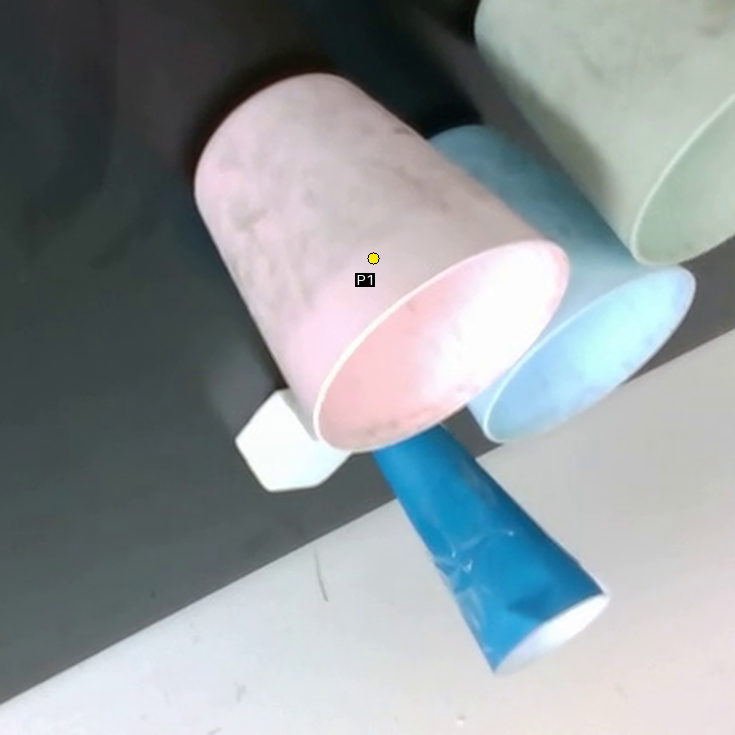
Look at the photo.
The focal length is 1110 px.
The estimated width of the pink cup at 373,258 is 6 cm.
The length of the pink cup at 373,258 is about 9 cm.
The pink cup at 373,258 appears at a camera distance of 22 cm.
